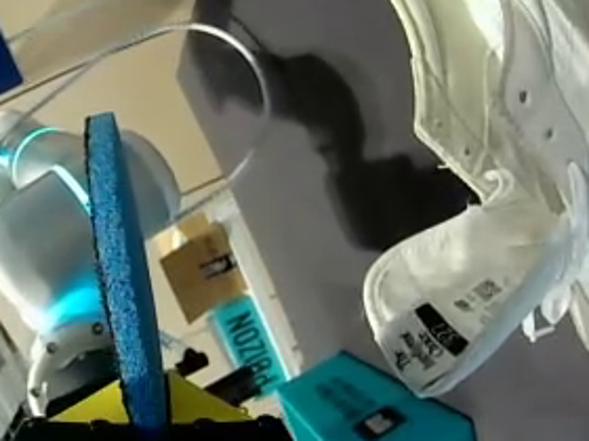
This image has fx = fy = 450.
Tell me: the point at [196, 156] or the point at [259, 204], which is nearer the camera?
the point at [259, 204]
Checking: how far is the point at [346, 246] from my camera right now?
59.7 cm
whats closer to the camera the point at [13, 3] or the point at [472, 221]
the point at [472, 221]
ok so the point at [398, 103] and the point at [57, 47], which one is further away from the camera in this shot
the point at [57, 47]
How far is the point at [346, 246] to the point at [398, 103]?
26.5 cm
